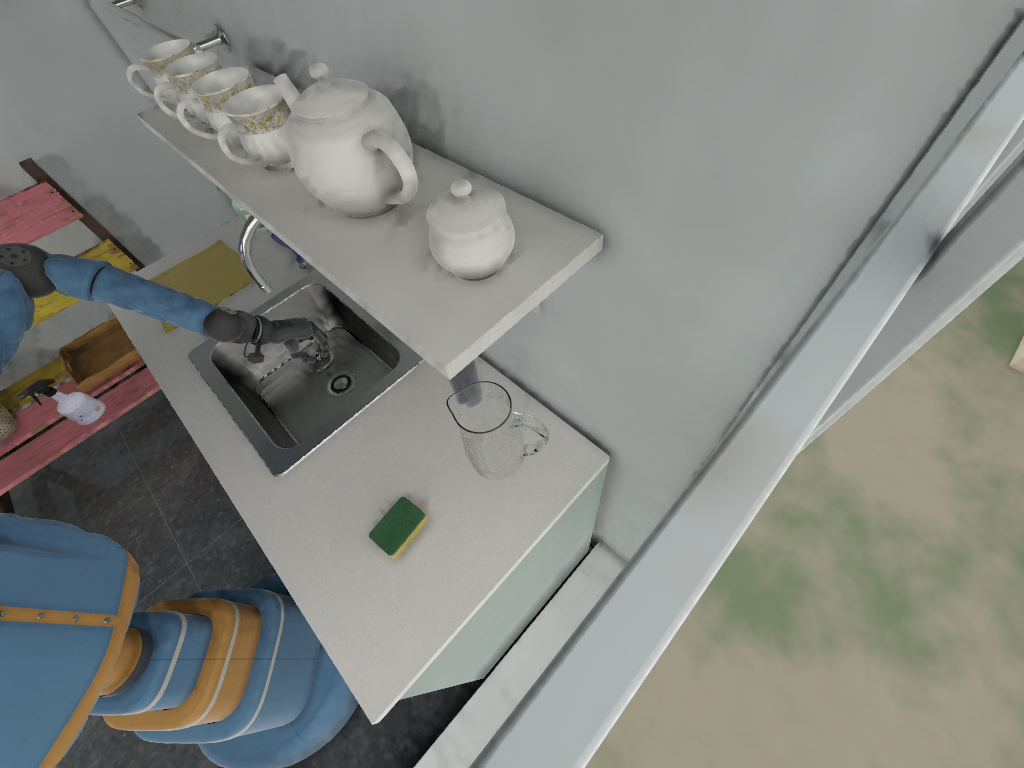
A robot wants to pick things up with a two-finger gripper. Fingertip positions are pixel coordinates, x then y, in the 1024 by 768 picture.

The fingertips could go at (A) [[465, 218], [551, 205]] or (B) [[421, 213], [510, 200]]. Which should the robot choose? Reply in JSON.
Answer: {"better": "B", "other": "slips"}

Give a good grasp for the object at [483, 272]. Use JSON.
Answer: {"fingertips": [[421, 226], [512, 207]]}

